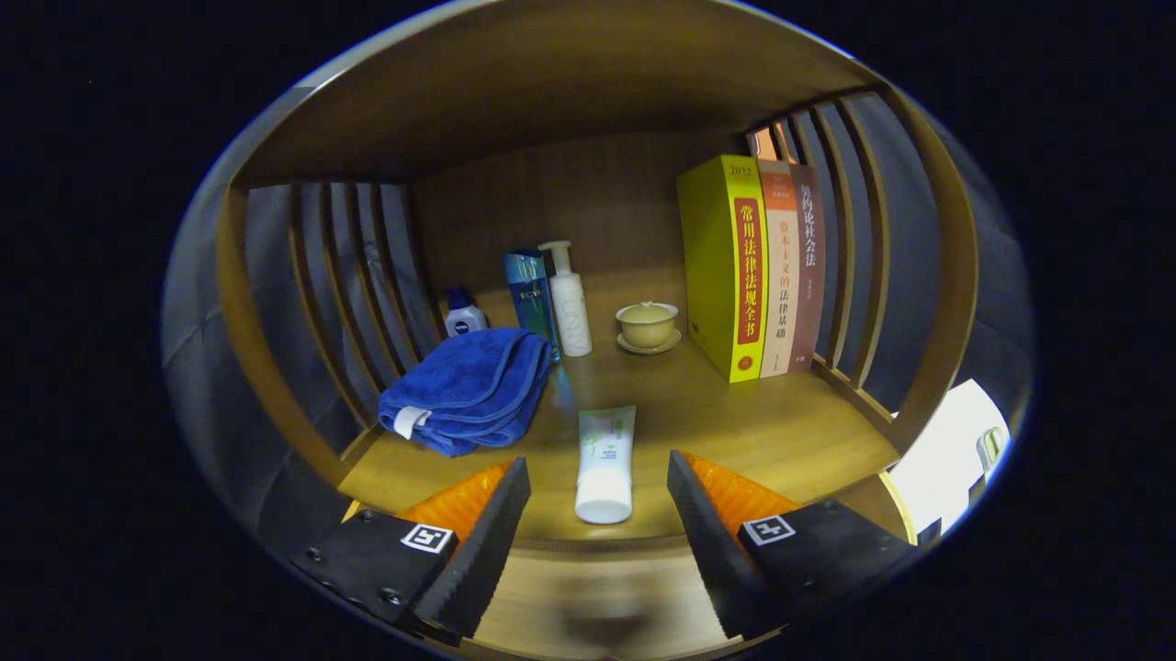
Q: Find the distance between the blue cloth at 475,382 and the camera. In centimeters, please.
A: approximately 28.2 cm
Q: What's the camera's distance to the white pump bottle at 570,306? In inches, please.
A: approximately 16.5 in
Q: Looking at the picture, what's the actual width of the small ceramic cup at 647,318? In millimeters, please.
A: approximately 70 mm
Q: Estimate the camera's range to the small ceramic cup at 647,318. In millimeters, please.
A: approximately 387 mm
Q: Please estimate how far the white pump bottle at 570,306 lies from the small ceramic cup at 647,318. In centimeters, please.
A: approximately 11.0 cm
